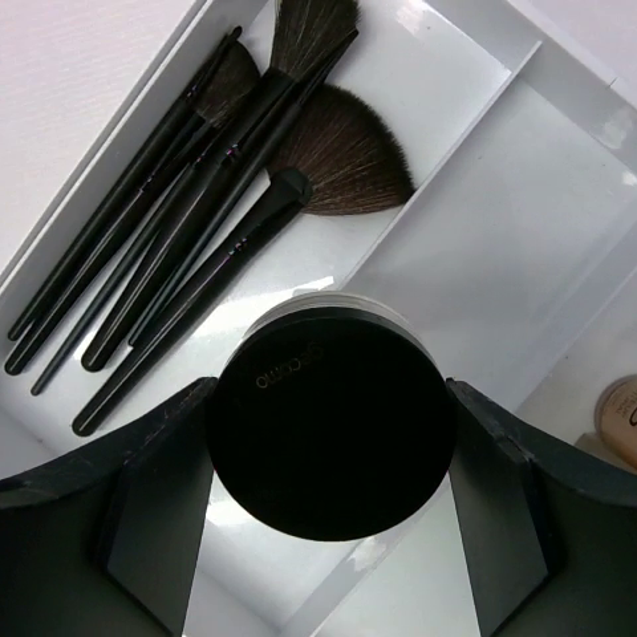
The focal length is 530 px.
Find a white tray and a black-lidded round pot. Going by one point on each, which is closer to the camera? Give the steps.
White tray: pixel (568, 211), depth ≈ 21.7 cm
Black-lidded round pot: pixel (332, 427), depth ≈ 12.8 cm
Depths: 12.8 < 21.7
Closer to the camera: black-lidded round pot
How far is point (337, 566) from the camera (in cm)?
23.6
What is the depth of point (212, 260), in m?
0.22
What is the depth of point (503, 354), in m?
0.22
